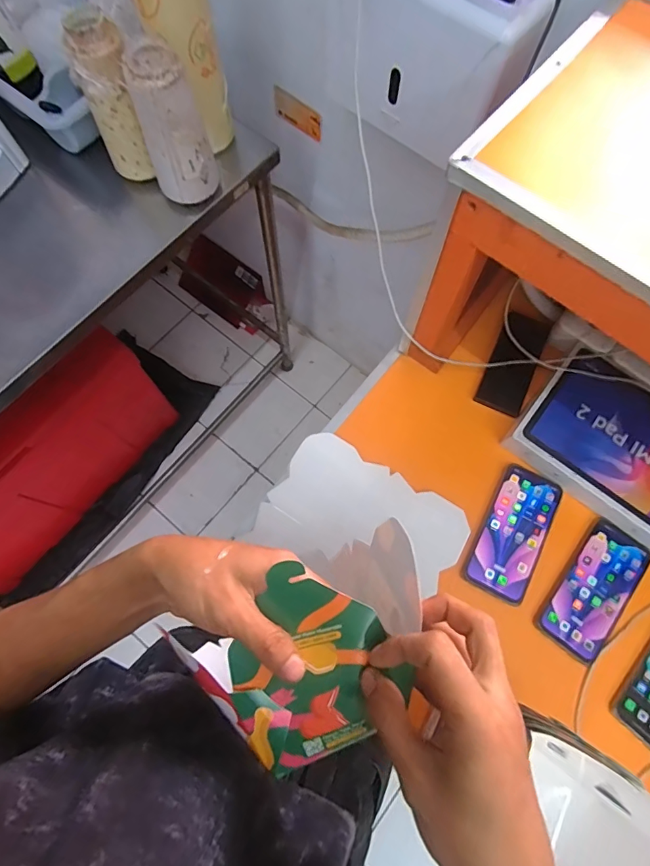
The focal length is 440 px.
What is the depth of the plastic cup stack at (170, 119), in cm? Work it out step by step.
Edges: (141, 36), (196, 205)
Real size across the line of sight ≈ 25.9 cm
Size in the image = √((196 − 141)² + (205 − 36)²) = 178 px
Distance = focal length × real size / size in the image = 440 × 25.9 / 178 = 64.0 cm
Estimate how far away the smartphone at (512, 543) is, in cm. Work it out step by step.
Edges: (538, 475), (488, 592)
Real size across the line of sight ≈ 16.4 cm
Size in the image = √((538 − 488)² + (592 − 475)²) = 127 px
Distance = focal length × real size / size in the image = 440 × 16.4 / 127 = 56.8 cm
